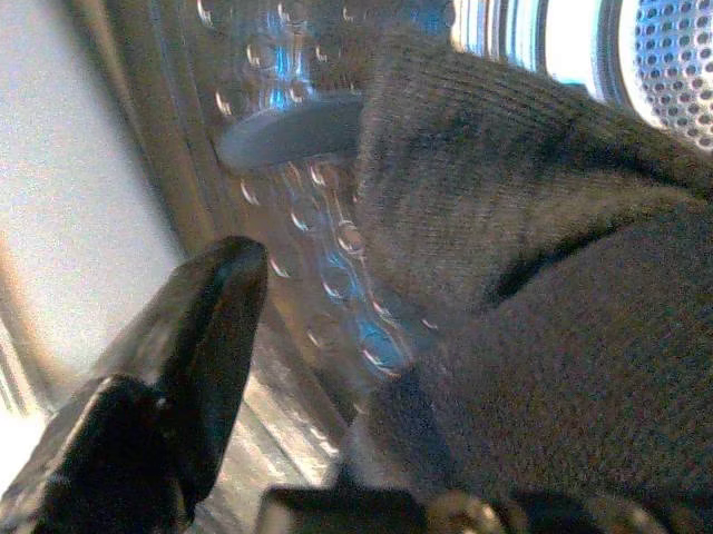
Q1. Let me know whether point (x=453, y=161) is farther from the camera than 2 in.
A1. Yes.

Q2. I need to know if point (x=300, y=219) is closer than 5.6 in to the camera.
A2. No.

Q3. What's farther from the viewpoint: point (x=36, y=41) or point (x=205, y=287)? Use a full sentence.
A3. Comparing how far point (x=36, y=41) and point (x=205, y=287) are from the camera, the farther is point (x=36, y=41).

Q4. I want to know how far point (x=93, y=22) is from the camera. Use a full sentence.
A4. The range from the camera to point (x=93, y=22) is 8.0 in.

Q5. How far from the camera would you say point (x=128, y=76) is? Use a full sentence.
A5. The depth of point (x=128, y=76) is 8.8 in.

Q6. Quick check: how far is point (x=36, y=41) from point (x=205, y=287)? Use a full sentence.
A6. The Euclidean distance from point (x=36, y=41) to point (x=205, y=287) measures 7.3 in.

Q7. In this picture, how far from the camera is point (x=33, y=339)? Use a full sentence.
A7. The depth of point (x=33, y=339) is 7.4 in.

